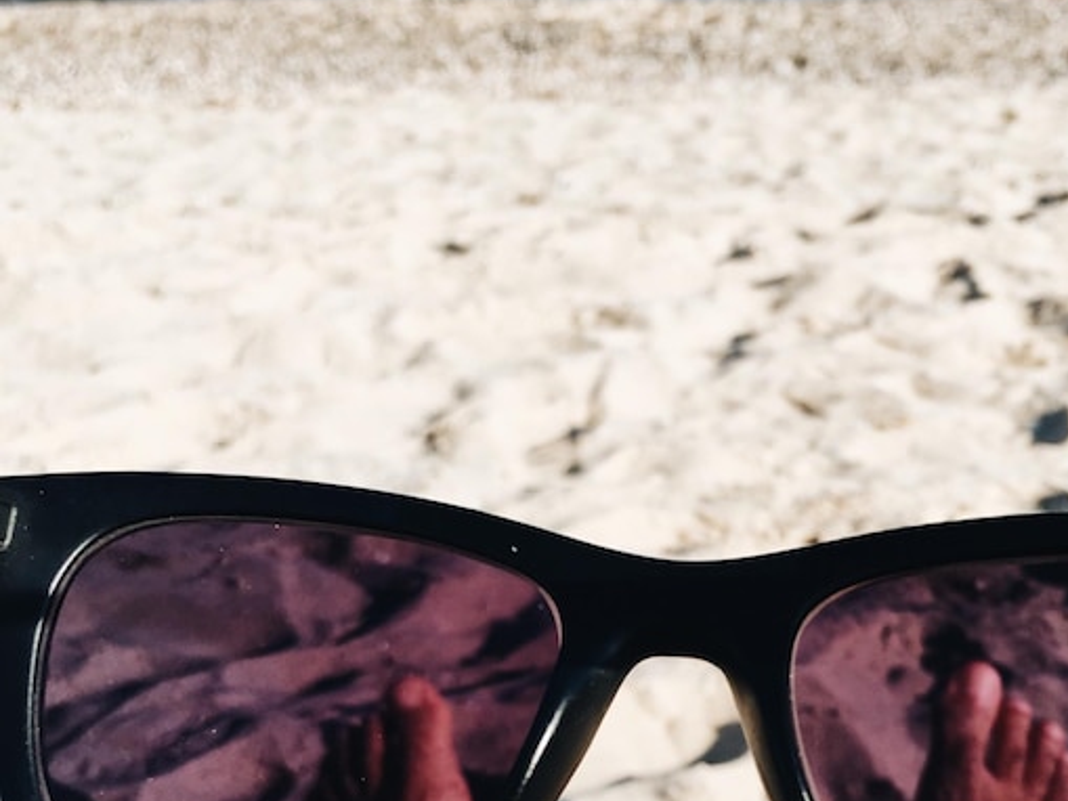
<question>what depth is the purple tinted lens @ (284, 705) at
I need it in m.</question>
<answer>0.185 m.</answer>
